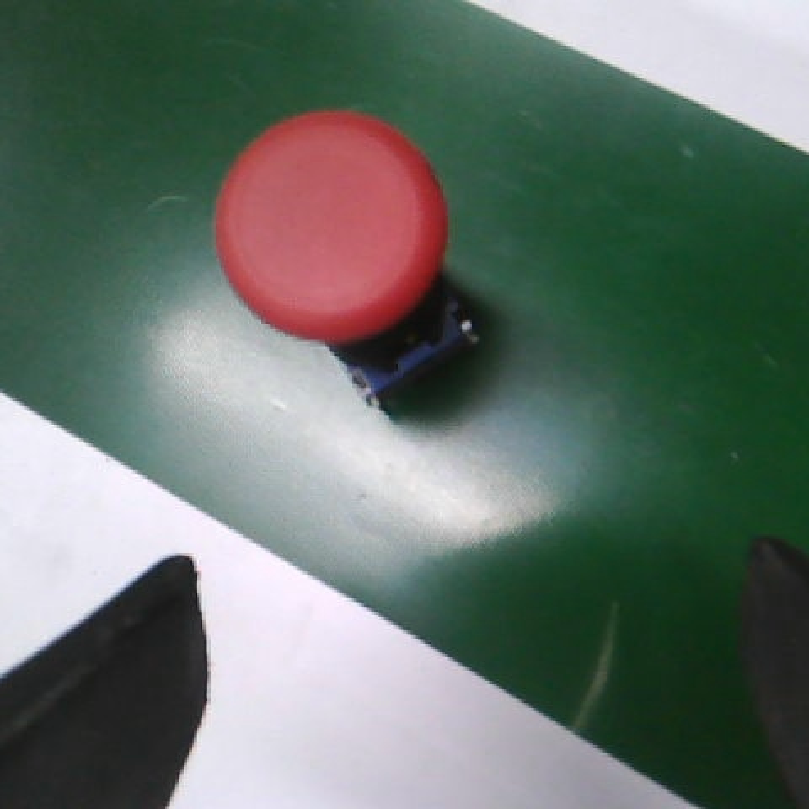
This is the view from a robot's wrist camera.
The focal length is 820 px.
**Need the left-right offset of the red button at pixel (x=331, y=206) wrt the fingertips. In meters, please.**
0.023 meters to the left.

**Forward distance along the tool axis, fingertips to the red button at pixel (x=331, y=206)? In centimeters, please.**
3.3 centimeters.

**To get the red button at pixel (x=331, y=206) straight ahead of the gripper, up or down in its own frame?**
Up.

